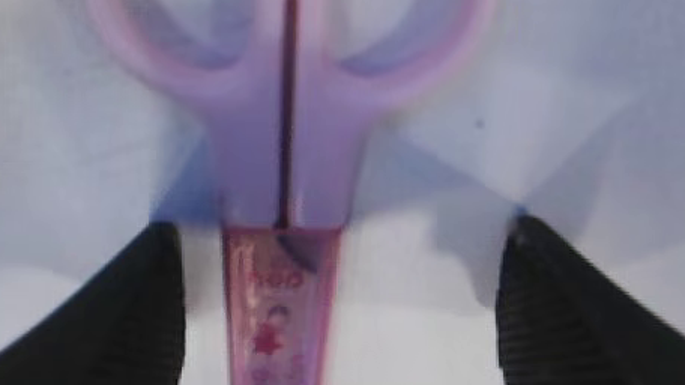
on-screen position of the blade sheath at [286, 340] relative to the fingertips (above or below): below
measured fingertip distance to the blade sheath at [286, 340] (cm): 1.8
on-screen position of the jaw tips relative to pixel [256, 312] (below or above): above
